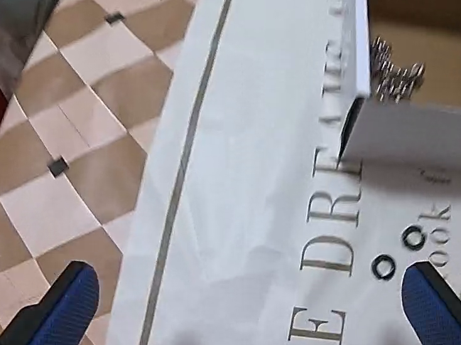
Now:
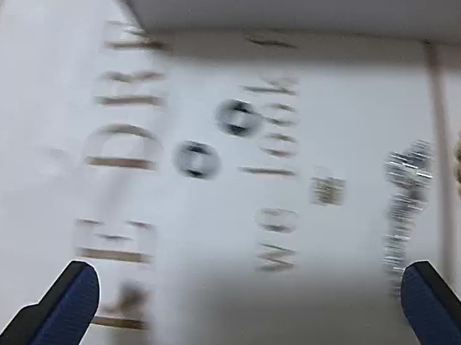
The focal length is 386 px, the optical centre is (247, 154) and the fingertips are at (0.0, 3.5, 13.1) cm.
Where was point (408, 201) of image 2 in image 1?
out of view
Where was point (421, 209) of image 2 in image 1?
out of view
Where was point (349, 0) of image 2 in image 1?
out of view
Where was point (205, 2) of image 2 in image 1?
[401, 150]
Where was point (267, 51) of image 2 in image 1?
[432, 186]
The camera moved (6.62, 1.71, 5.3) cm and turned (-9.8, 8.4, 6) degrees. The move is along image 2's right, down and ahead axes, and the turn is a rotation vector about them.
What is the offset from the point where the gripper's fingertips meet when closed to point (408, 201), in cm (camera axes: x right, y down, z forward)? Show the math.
Same point in image 1: out of view, so can't triangulate
Depth by eye ≈ 15.0 cm
Right of the camera ≈ 6.7 cm
Down from the camera ≈ 1.9 cm
Offset = (right, down, depth) - fingertips = (6.7, 1.9, 15.0) - (0.0, 3.5, 13.1) = (6.7, -1.6, 1.9) cm
Between the fingers? no
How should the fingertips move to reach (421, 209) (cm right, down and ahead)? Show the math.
Same point in image 1: out of view, so can't triangulate
Depth by eye ≈ 14.9 cm
Right of the camera ≈ 7.3 cm
Down from the camera ≈ 2.3 cm
Offset = (right, down, depth) - fingertips = (7.3, 2.3, 14.9) - (0.0, 3.5, 13.1) = (7.3, -1.2, 1.8) cm
Between the fingers? no
